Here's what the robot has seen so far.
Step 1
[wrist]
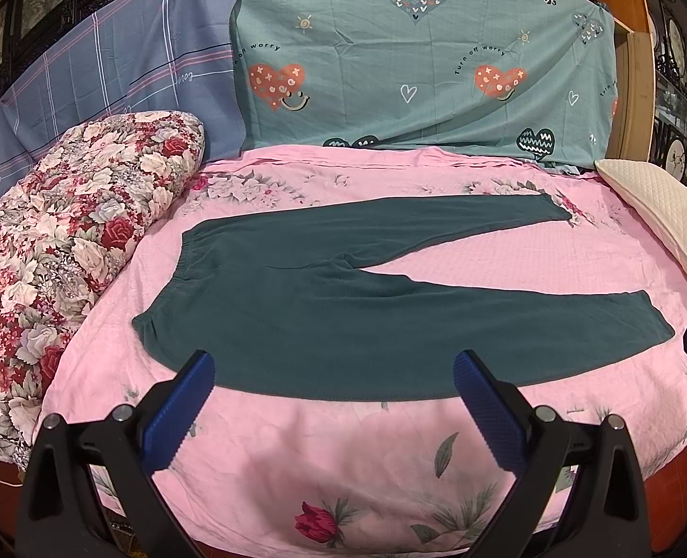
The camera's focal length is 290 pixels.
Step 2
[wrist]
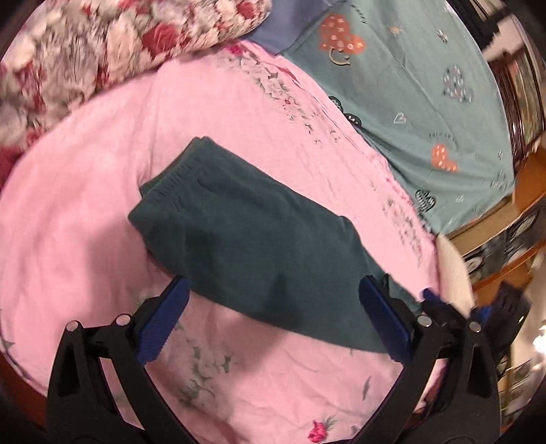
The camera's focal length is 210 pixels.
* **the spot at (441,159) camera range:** 24.6 inches
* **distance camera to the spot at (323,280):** 9.0 inches
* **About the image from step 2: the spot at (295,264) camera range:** 8.4 inches
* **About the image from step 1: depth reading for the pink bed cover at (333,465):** 7.2 inches
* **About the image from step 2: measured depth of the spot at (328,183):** 14.5 inches
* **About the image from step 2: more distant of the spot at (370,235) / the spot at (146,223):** The spot at (370,235)
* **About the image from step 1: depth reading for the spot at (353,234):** 16.9 inches
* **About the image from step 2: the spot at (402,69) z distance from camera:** 17.8 inches
